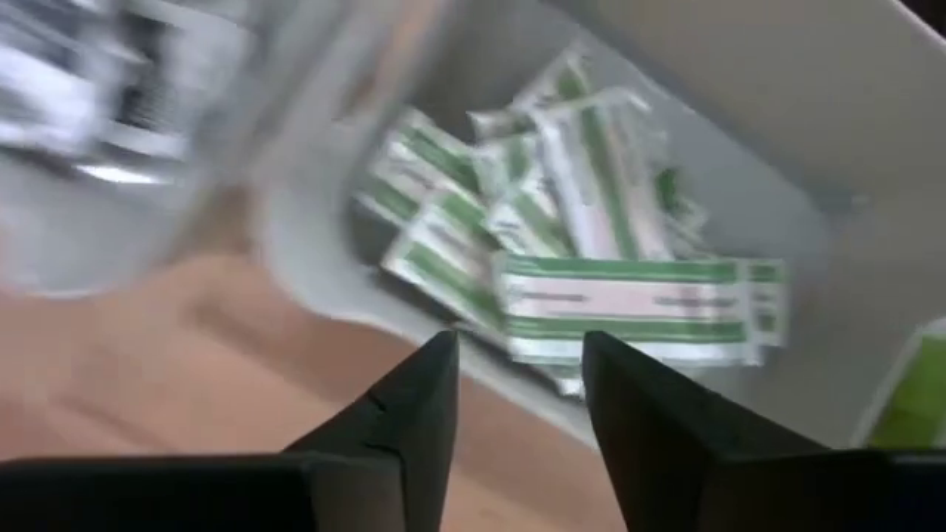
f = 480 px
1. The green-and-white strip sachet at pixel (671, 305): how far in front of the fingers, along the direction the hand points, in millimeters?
46 mm along the approach axis.
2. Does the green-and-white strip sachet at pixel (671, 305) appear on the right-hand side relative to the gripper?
Yes
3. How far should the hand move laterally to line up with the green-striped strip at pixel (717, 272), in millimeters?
About 68 mm right, I think.
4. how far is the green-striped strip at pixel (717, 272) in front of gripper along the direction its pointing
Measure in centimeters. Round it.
5 cm in the pointing direction.
